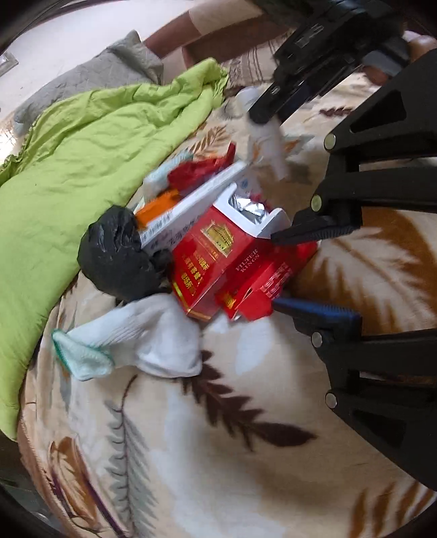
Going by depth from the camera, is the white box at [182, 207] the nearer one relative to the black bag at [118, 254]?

No.

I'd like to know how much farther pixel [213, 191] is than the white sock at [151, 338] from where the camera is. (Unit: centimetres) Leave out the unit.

2.1

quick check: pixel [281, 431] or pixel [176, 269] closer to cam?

pixel [281, 431]

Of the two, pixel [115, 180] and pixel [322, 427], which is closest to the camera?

pixel [322, 427]

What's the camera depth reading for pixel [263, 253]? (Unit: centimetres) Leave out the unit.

12.3

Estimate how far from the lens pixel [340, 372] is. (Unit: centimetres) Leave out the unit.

6.4

